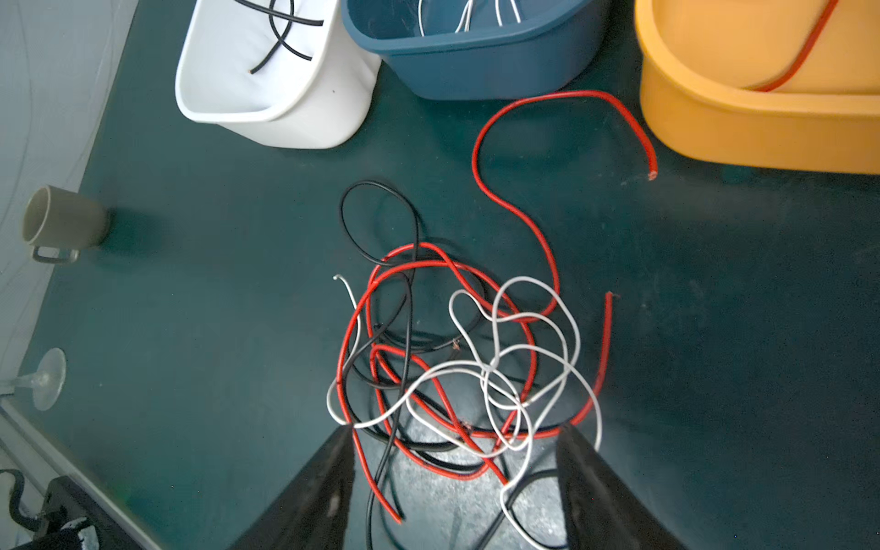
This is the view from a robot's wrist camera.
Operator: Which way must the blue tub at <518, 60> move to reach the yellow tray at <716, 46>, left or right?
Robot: right
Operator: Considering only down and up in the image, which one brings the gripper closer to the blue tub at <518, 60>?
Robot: up
